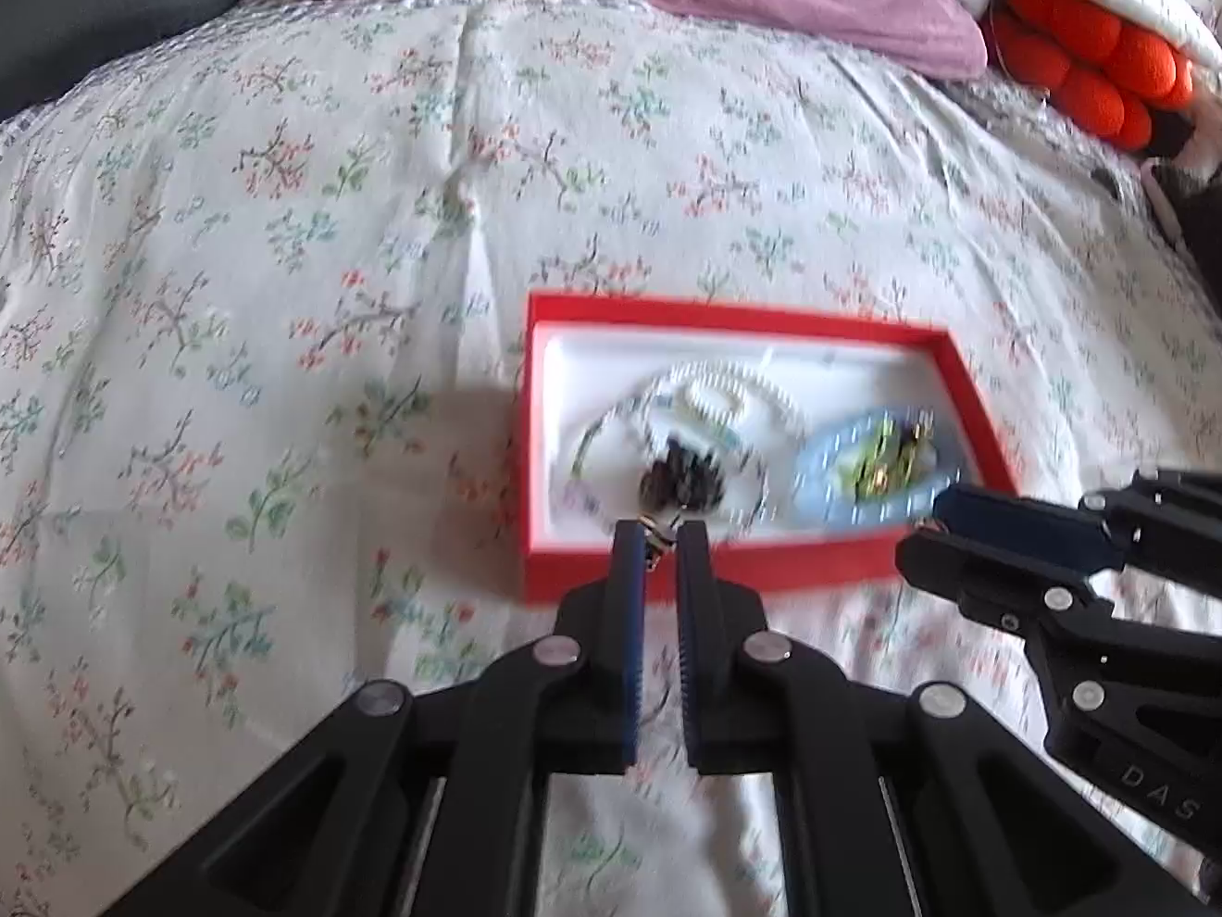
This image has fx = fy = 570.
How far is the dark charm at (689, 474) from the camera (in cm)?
17.8
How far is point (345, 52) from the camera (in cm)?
30.1
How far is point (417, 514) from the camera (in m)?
0.18
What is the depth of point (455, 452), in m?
0.20
